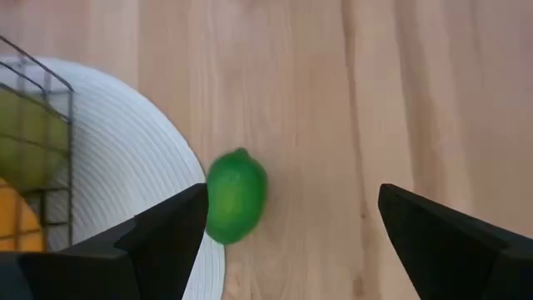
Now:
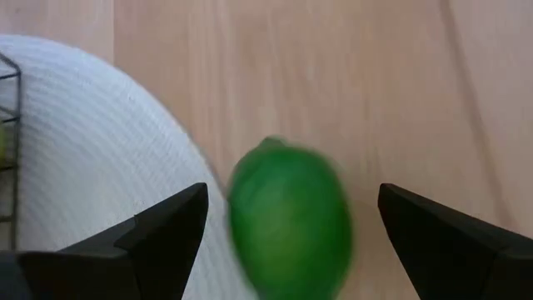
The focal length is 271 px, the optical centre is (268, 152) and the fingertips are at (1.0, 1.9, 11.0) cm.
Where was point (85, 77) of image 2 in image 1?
[117, 97]
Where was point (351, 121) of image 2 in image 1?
[287, 143]
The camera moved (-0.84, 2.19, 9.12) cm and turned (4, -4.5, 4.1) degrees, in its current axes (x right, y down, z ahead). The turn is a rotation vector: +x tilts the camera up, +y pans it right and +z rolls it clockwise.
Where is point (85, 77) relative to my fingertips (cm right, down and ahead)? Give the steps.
In image 1: (117, 97)
Lens distortion: small
Corrected for the turn = (117, 97) rotated by (-4, 4.5, -4.1) degrees = (142, 128)
Parallax in x = 142 - 85 = 57 px
Pixels from centre = 142 - 268 = -126 px
Depth = (focal length * move right - pixels from centre * move ahead) / parallax = (271 * (-0.84) - (-126) * 9.12) / 57 = (-227.64 - (-1149.12)) / 57 = 921.48 / 57 = 16.2 cm
Right of the camera: about -11.1 cm
Down from the camera: about -4.5 cm
From the fingertips = (right, down, depth) - fingertips = (-11.1, -4.5, 16.2) - (1.0, 1.9, 11.0) = (-12.1, -6.4, 5.2) cm
Between the fingers? no
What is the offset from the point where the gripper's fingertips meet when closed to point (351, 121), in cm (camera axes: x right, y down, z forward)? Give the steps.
In image 1: (287, 143)
Lens distortion: small
Corrected for the turn = (287, 143) rotated by (-4, 4.5, -4.1) degrees = (309, 160)
Parallax in x = 309 - 351 = -42 px
Pixels from centre = 309 - 268 = 41 px
Depth = (focal length * move right - pixels from centre * move ahead) / parallax = (271 * (-0.84) - 41 * 9.12) / (-42) = (-227.64 - 373.92) / (-42) = -601.56 / (-42) = 14.3 cm
Right of the camera = (x - centre x) * depth / focal length = (351 - 268) * 14.3 / 271 = 4.4 cm
Down from the camera = (y - centre y) * depth / focal length = (121 - 152) * 14.3 / 271 = -1.6 cm
From the fingertips = (right, down, depth) - fingertips = (4.4, -1.6, 14.3) - (1.0, 1.9, 11.0) = (3.4, -3.5, 3.3) cm
Between the fingers? no
